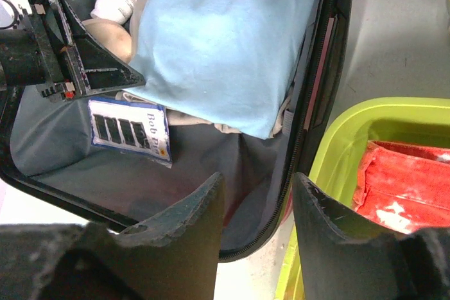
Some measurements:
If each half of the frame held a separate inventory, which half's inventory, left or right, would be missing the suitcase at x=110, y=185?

Right

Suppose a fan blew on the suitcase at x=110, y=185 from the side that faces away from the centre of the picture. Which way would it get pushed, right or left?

Right

